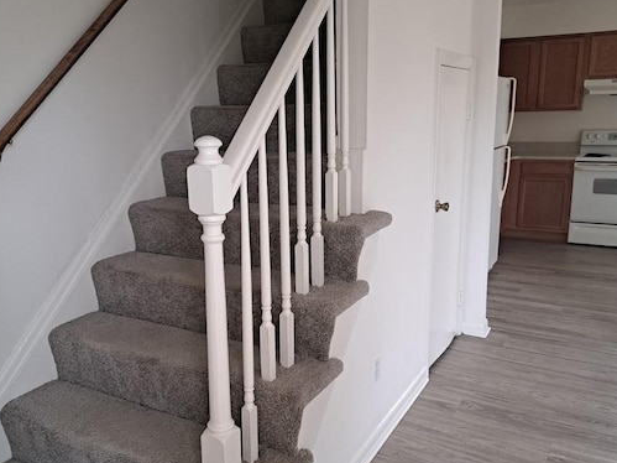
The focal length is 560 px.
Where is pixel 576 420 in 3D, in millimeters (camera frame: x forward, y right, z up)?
(2820, 1320, -931)

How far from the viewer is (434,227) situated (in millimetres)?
3206

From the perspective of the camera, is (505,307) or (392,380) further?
(505,307)

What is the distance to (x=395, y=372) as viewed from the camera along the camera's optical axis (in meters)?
2.75

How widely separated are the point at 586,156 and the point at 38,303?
6.01m

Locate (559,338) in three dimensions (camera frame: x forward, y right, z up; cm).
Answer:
(384, 167, -72)

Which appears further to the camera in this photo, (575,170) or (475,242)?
(575,170)

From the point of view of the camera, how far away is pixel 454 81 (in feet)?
10.7

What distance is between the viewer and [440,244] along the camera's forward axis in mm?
3393

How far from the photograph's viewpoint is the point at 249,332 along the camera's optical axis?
1545 mm

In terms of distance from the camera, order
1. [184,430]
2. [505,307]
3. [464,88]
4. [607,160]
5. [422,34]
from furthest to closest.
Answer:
[607,160] → [505,307] → [464,88] → [422,34] → [184,430]

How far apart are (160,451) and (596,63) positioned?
21.1 feet

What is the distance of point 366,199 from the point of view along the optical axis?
224cm

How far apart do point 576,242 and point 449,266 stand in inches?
139

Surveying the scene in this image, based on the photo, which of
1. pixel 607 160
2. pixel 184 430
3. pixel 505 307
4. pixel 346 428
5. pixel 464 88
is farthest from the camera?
pixel 607 160

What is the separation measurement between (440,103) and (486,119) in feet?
2.59

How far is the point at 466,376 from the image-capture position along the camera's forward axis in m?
3.30

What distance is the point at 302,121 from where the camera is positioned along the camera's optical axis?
5.89ft

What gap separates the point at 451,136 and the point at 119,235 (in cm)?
197

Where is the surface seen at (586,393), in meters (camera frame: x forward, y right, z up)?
(3.10, 1.50, -0.87)

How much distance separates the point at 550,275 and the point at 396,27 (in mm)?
3679

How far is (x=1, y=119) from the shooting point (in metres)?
2.04

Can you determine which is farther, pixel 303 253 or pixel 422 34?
pixel 422 34
